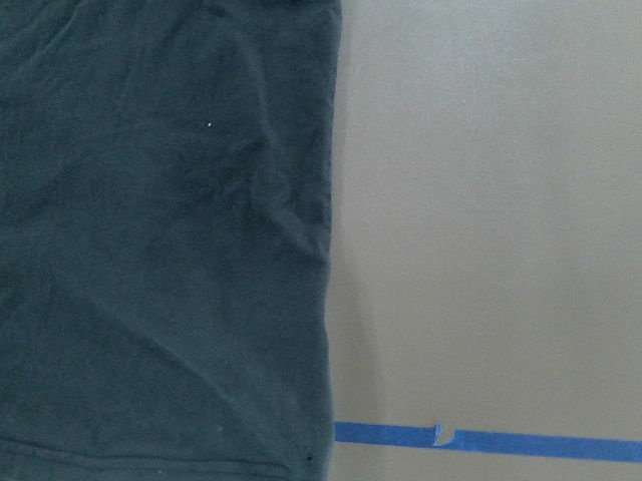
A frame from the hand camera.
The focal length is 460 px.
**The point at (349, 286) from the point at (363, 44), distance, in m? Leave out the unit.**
0.143

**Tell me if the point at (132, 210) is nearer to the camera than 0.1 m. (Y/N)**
N

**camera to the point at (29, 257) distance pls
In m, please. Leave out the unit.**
0.270

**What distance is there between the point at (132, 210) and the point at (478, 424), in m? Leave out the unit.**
0.221

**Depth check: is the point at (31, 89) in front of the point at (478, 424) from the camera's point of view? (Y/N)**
N

